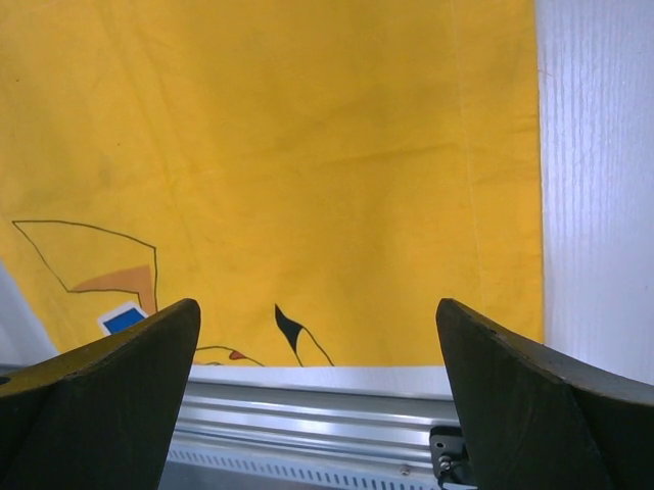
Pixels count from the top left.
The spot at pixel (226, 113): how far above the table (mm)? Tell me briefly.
It's 0 mm up.

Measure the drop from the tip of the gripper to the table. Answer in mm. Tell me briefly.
The drop is 159 mm.

